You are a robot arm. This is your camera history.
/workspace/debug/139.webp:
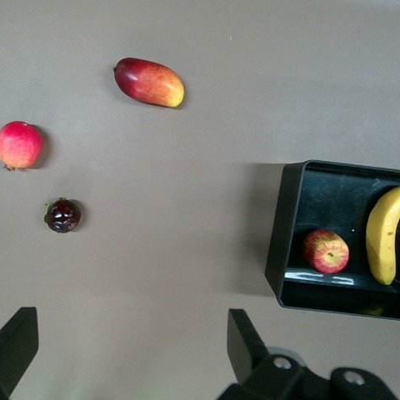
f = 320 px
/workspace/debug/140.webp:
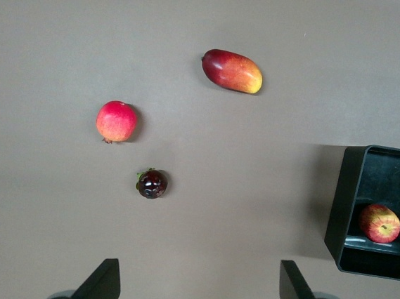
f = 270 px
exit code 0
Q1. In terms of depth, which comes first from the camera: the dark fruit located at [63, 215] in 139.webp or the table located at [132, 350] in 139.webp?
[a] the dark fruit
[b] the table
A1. [a]

